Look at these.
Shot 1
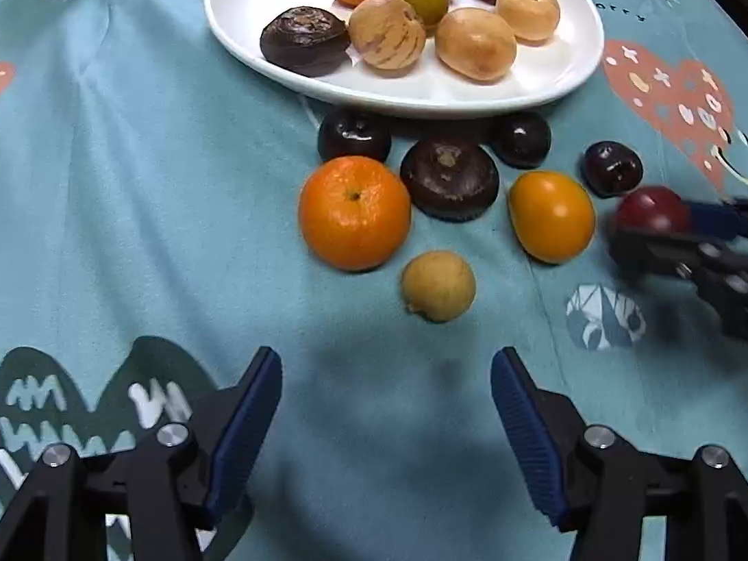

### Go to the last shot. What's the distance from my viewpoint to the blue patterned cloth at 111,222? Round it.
17 centimetres

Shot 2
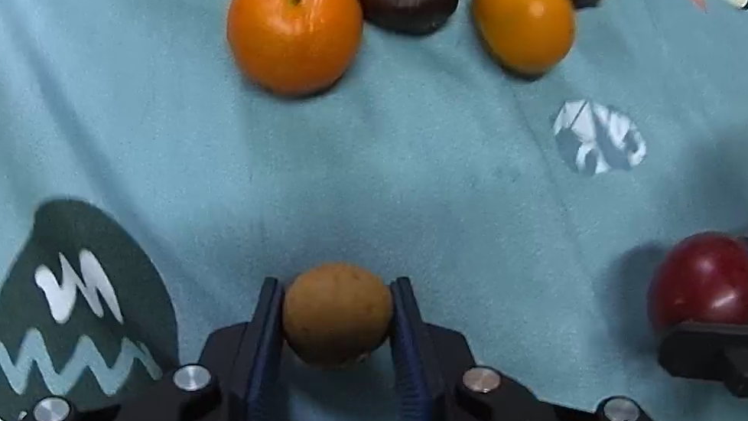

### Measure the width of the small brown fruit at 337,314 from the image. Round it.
3 centimetres

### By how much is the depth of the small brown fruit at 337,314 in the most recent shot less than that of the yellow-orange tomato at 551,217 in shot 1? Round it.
6 centimetres

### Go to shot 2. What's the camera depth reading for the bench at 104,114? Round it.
15 centimetres

